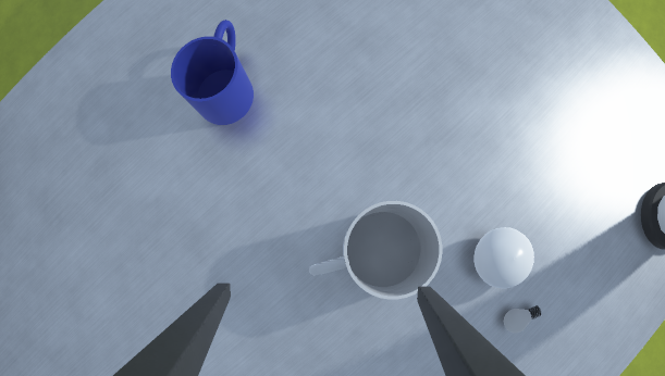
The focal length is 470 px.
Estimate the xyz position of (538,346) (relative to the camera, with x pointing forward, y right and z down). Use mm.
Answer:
(506, 245, 190)

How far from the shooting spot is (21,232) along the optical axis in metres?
0.530

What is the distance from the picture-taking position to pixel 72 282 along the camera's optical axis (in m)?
0.521

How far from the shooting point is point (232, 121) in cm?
53.6

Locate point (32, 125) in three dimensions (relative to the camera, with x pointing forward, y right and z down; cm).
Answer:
(54.7, -40.7, -8.2)

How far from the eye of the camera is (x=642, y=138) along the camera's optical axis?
0.536 meters

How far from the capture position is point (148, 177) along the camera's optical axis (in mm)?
536

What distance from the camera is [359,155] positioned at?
537 mm

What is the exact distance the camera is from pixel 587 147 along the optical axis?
1.756ft

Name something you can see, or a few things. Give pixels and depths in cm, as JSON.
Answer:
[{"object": "bulb", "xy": [520, 318], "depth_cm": 48.4}, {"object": "mug", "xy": [389, 250], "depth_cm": 51.9}, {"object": "ball", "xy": [504, 258], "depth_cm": 45.6}]

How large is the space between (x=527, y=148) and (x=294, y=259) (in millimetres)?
305

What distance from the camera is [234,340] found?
20.17 inches
